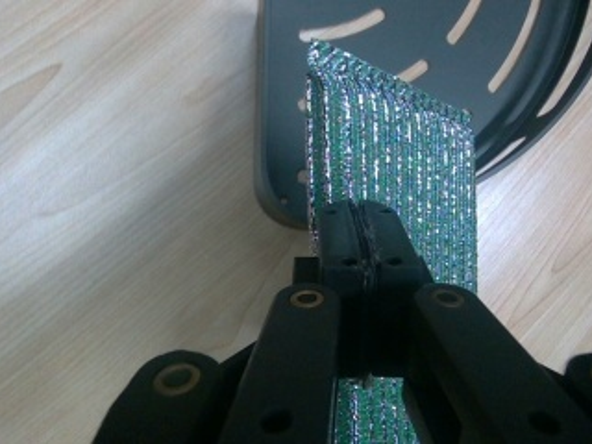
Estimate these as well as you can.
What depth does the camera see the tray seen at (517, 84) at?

250 mm

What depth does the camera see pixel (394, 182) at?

155 mm

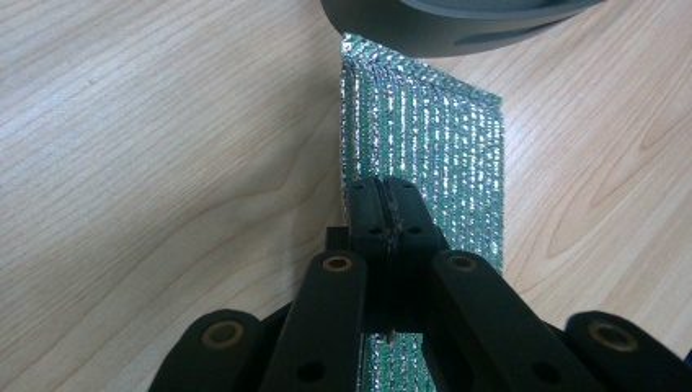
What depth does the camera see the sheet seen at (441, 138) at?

149 mm

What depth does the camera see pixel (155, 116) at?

127 mm

